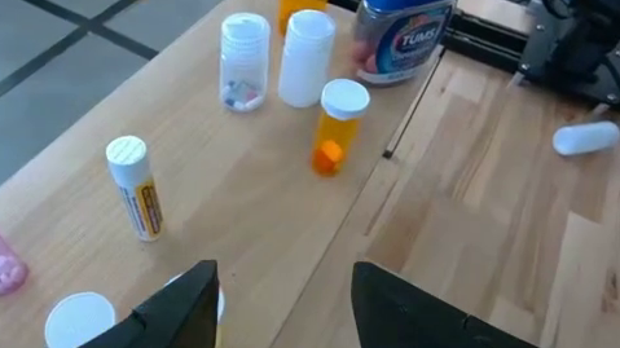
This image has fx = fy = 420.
Relative to the blue bottle at (409, 3), tell me if the small orange bottle at (297, 0) is right or left in the image. -> Left.
Pretend the robot grabs the white-capped bottle at (127, 153) and brings it to the blue bottle at (409, 3). Does the gripper carry it left or right in the frame? -> Right.
Starting from the white-capped bottle at (127, 153), which way in the image do you go to reach the blue bottle at (409, 3): up or down? -> Up.
Camera-relative depth: does the white-capped bottle at (127, 153) move closer or farther to get to the small orange bottle at (297, 0)? -> Farther.
